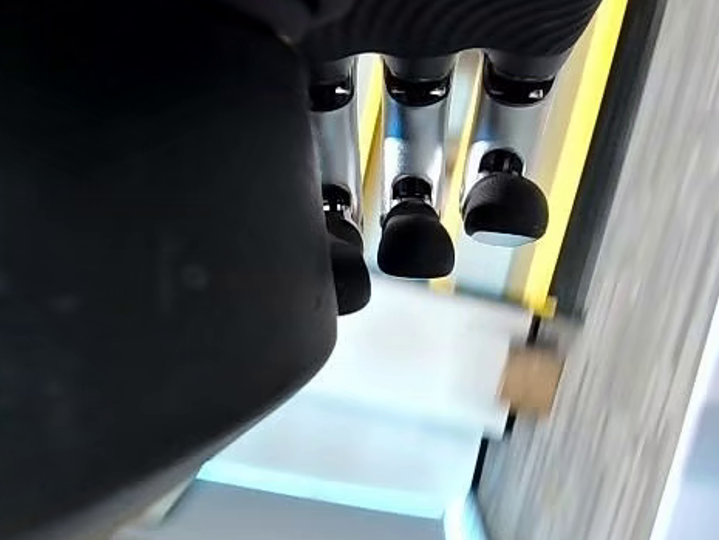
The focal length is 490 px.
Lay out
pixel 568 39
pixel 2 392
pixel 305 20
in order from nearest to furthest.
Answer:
pixel 2 392 → pixel 305 20 → pixel 568 39

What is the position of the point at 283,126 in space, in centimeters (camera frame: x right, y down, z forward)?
(-0.9, -1.8, 6.2)

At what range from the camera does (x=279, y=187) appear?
0.061 m

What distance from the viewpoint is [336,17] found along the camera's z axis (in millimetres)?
69

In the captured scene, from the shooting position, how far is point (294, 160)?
0.209ft

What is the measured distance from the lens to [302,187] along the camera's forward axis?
2.56 inches

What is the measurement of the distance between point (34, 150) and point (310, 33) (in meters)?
0.047

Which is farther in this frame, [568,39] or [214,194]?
[568,39]

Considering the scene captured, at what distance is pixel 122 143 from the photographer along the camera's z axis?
1.88 inches

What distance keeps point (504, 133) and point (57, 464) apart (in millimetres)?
125

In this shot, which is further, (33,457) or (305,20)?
(305,20)

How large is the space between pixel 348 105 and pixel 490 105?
0.126 ft

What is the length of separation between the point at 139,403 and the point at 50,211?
19mm

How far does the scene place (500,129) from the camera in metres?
0.134

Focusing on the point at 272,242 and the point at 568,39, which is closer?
the point at 272,242

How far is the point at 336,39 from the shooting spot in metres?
0.080

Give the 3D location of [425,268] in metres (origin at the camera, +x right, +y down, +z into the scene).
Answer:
(0.020, 0.000, 0.148)

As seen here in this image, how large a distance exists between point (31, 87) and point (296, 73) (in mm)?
31

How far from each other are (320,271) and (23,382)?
0.118ft

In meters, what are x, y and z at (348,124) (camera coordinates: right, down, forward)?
(-0.003, -0.041, 0.139)

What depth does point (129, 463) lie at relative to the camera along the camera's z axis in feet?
0.152

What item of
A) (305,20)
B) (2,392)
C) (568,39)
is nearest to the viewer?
(2,392)

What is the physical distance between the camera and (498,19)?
79 mm
